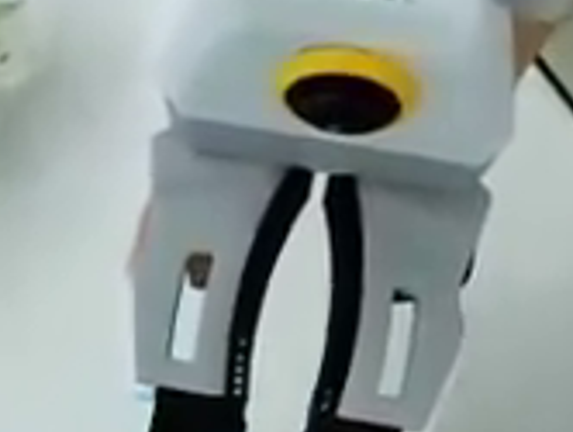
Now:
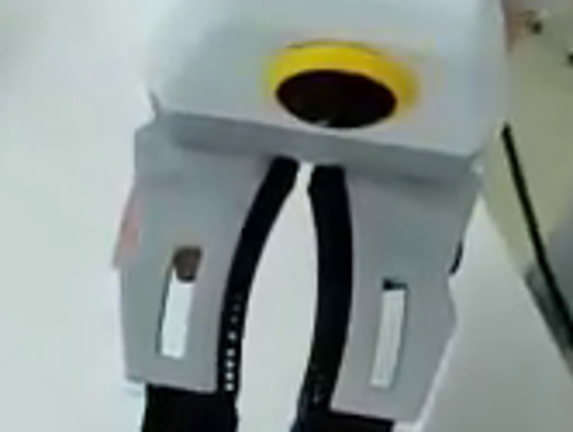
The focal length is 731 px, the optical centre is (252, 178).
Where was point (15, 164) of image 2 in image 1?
hidden
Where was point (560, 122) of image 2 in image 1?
out of view
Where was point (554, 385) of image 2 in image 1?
out of view
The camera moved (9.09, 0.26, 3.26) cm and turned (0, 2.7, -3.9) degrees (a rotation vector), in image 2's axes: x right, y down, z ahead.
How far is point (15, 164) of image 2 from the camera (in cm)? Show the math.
Same point in image 1: hidden, so can't triangulate
Depth by eye ≈ 52.2 cm
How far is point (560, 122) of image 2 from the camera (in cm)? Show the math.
Same point in image 1: out of view, so can't triangulate
Depth by eye ≈ 206.7 cm
